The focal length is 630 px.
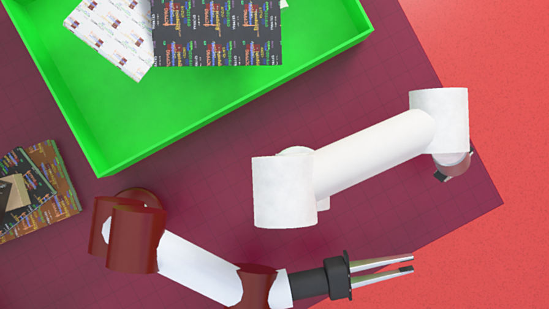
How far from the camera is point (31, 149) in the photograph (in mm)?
1300

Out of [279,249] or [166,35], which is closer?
[166,35]

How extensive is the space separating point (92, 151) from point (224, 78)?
30.6 cm

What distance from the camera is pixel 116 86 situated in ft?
4.35

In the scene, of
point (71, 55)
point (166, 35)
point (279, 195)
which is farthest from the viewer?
point (71, 55)

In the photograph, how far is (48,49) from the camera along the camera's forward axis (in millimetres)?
1321

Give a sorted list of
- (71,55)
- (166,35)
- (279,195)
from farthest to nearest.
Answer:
(71,55) > (166,35) > (279,195)

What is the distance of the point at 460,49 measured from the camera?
2039mm

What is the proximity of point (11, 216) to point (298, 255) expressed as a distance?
59.0cm

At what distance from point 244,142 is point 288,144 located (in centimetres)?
9.3

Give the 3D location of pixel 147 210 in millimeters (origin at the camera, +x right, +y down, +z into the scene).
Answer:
(-210, 93, 1050)

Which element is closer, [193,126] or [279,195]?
[279,195]

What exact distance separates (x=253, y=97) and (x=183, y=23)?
210mm

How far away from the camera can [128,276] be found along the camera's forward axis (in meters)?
1.34

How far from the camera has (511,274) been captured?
2.06m

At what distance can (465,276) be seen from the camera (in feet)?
6.74

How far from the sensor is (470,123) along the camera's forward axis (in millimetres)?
2044

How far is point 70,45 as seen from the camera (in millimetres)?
1322

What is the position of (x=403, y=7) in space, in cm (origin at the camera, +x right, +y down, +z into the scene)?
(41.4, -47.3, 203.4)

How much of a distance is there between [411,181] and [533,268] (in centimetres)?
95.8

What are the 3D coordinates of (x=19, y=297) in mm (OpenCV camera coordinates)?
(-536, 301, 1334)

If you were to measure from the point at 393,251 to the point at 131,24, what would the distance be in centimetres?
70.2

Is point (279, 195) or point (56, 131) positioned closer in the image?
point (279, 195)
